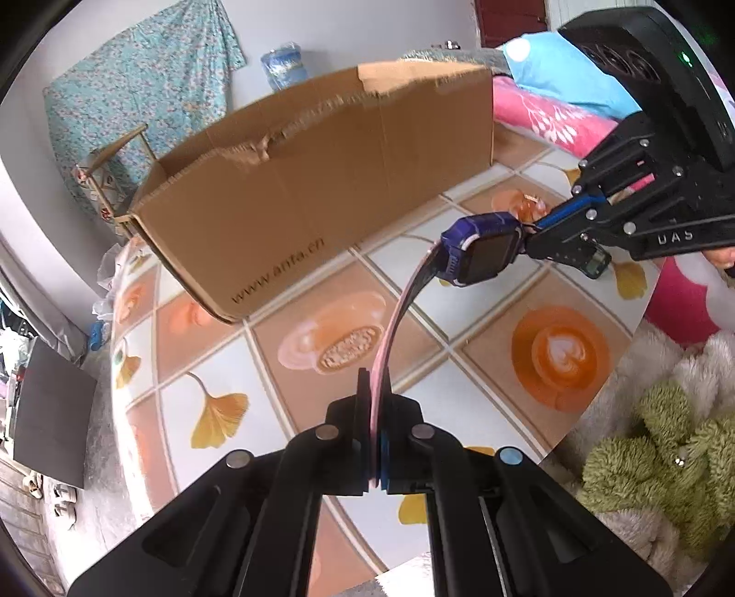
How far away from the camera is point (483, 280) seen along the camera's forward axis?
0.164 metres

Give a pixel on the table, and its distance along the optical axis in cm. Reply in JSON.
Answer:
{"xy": [294, 298], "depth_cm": 19.9}

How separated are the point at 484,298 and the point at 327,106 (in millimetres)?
150

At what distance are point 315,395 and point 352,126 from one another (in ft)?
0.538

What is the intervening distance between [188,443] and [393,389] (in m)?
0.141

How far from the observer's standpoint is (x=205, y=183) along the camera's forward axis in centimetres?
12.5

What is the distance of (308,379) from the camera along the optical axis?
0.161m

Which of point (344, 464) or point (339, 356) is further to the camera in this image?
point (339, 356)

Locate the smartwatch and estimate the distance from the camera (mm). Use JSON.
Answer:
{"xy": [482, 250], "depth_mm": 143}

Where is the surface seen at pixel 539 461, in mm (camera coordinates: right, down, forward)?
(87, 77, 108)

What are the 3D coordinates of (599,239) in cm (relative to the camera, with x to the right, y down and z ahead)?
(12.9, -3.9, 11.5)

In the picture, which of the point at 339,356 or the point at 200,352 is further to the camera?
the point at 200,352

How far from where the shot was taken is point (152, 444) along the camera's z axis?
0.483ft

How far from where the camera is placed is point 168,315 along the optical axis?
224mm

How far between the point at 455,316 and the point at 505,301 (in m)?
0.034

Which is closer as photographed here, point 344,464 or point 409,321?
point 344,464

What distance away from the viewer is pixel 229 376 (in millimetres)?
172

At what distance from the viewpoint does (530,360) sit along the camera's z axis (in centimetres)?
13.9

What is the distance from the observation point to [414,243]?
0.204 meters
